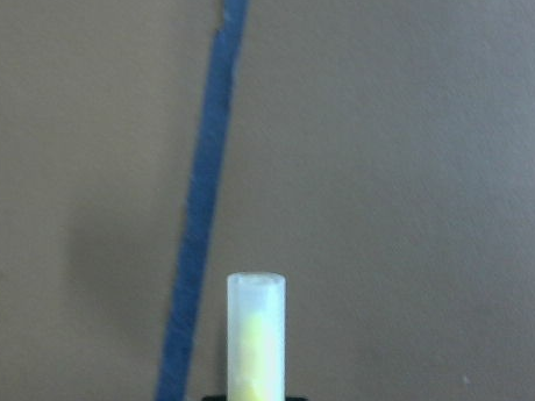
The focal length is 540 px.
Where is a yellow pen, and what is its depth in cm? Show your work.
Pixel: (255, 345)
Edges: (227, 346), (284, 346)
Apparent size = 284 - 227 = 57 px
Real size: about 1.5 cm
Distance = focal length * real size / apparent size = 540 * 1.5 / 57 = 14.2 cm
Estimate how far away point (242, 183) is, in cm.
18.3
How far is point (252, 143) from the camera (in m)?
0.184
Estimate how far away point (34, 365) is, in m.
0.180
